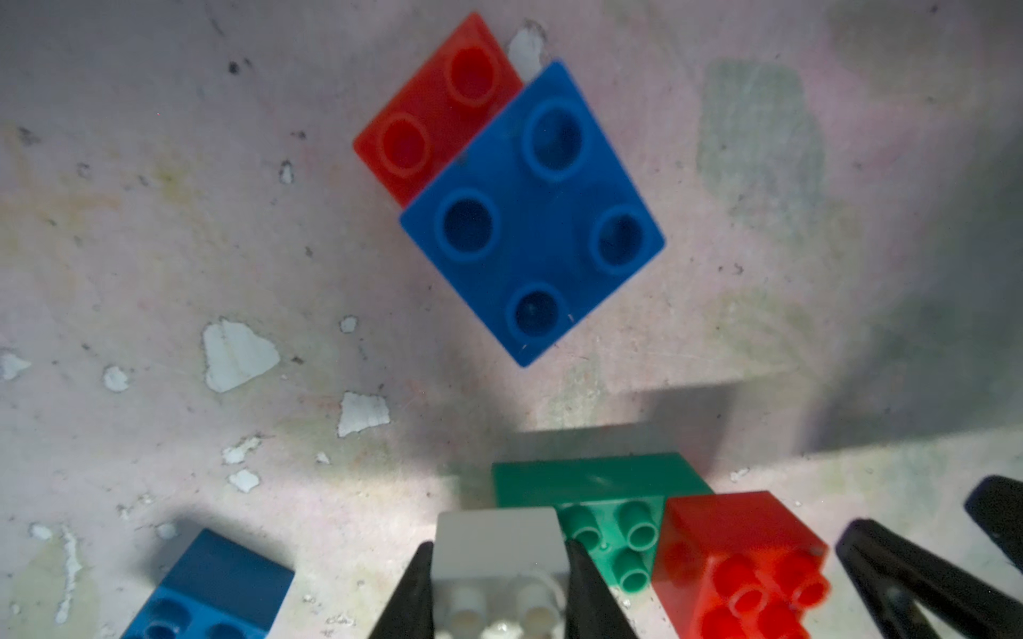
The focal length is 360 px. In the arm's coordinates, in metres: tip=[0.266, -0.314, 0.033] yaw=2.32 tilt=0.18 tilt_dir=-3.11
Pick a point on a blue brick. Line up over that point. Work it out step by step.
Blue brick: at (218, 597)
Where the gripper would land: (493, 489)
Error right in the picture ≈ -0.080 m
Error up in the picture ≈ -0.018 m
Picture right, in the arm's axes = (cos(yaw), sin(yaw)) = (cos(2.32), sin(2.32)) = (-0.681, 0.732)
Picture up, in the arm's axes = (-sin(yaw), cos(yaw)) = (-0.732, -0.681)
Move = error right × picture right + error up × picture up = -0.080 × (-0.681, 0.732) + (-0.018) × (-0.732, -0.681) = (0.068, -0.046) m
Goal = tip + move = (0.266, -0.314) + (0.068, -0.046) = (0.334, -0.360) m
Length of the move = √(0.068² + (-0.046)²) = 0.082 m
Already lined up (within 0.02 m)? 0.082 ≥ 0.02, so no
